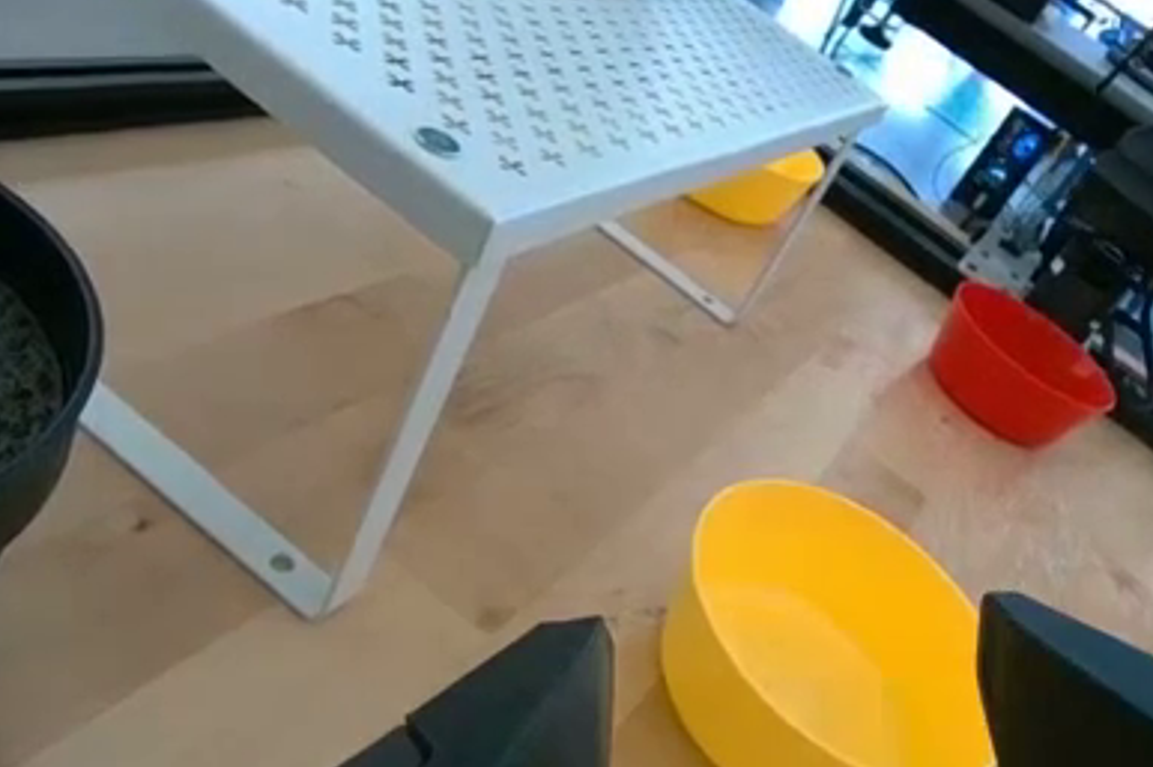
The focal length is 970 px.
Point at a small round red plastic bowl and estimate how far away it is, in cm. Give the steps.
Location: (1020, 374)
Opposite edges: (945, 321), (1082, 423)
Size in the image = sqrt((1082 - 945)^2 + (423 - 321)^2) = 171 px
Actual size ≈ 10.1 cm
Depth = focal length * actual size / size in the image = 970 * 10.1 / 171 = 57.3 cm
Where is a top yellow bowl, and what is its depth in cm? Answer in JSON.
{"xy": [819, 628], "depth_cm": 36.2}
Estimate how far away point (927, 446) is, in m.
0.534
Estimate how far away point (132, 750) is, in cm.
22.1
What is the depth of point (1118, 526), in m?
0.584
